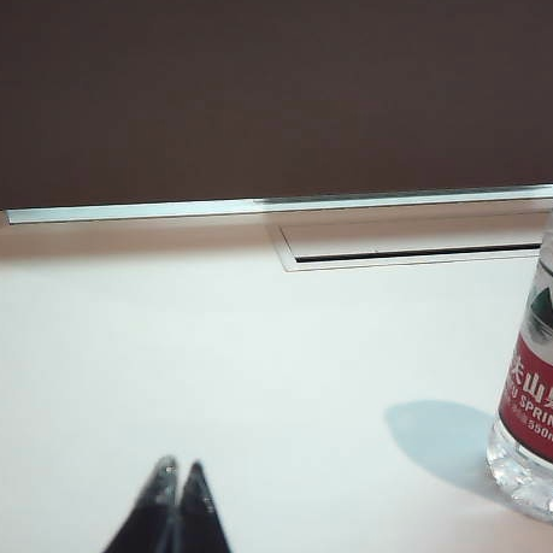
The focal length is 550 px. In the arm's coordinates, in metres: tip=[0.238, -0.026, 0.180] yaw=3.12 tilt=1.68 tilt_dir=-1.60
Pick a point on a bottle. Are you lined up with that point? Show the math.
Bottle: at (549, 437)
Spot straight below the gripper: below the picture
Gap right in the picture ≈ 0.154 m
Gap up in the picture ≈ 0.135 m
Picture right, in the arm's axes = (cos(yaw), sin(yaw)) = (cos(3.12), sin(3.12)) = (-1.000, 0.022)
Picture up, in the arm's axes = (-sin(yaw), cos(yaw)) = (-0.022, -1.000)
Move = gap right · picture right + gap up · picture up = 0.154 · (-1.000, 0.022) + 0.135 · (-0.022, -1.000) = (-0.157, -0.132) m
Target = tip + move = (0.238, -0.026) + (-0.157, -0.132) = (0.081, -0.158) m
Distance to move = √((-0.157)² + (-0.132)²) = 0.205 m
Lined up (within 0.02 m)? 0.205 ≥ 0.02, so no
